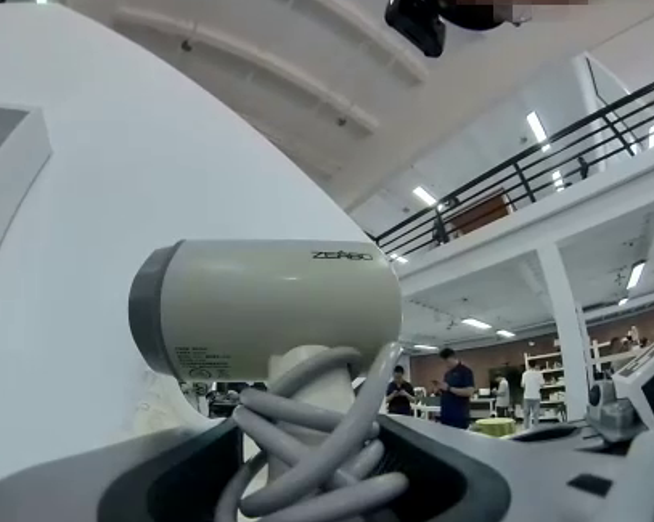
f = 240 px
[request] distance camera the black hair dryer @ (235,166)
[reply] not found
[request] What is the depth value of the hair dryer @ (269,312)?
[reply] 10 centimeters
